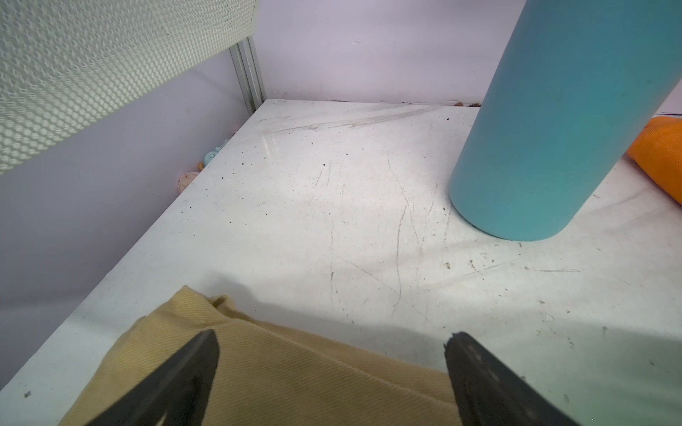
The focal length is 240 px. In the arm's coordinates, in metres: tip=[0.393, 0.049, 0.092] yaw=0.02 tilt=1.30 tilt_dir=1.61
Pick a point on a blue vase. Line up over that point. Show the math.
Blue vase: pixel (588, 71)
Spot straight below the gripper: (345, 384)
Offset right in the picture ~ 0.143 m
Offset up in the picture ~ 0.107 m
Picture right, in the arm's axes = (cos(yaw), sin(yaw)) = (cos(0.02), sin(0.02)) = (1.000, 0.020)
Picture up, in the arm's axes = (-sin(yaw), cos(yaw)) = (-0.020, 1.000)
Move = offset right * picture right + offset up * picture up = 0.143 * (1.000, 0.020) + 0.107 * (-0.020, 1.000) = (0.141, 0.110) m
Target = tip + move = (0.393, 0.049) + (0.141, 0.110) = (0.534, 0.159) m
Length of the move = sqrt(0.141**2 + 0.110**2) = 0.179 m
Lined up already (within 0.02 m)? 0.179 >= 0.02, so no
